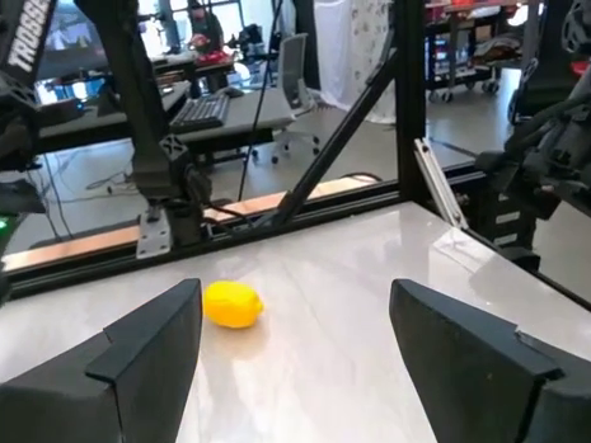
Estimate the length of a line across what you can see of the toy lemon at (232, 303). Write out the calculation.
Real size ≈ 4.9 cm
Endpoints: (232, 282), (232, 328)
Apparent size = 328 − 282 = 46 px
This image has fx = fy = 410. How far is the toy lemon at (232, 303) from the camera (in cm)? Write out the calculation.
Distance from the camera = focal length × real size / apparent size = 410 × 4.9 / 46 = 43.7 cm
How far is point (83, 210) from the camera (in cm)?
319.4
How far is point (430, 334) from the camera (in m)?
0.088
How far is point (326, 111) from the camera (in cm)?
478.0
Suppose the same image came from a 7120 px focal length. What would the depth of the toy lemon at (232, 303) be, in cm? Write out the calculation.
Distance from the camera = focal length × real size / apparent size = 7120 × 4.9 / 46 = 758.4 cm
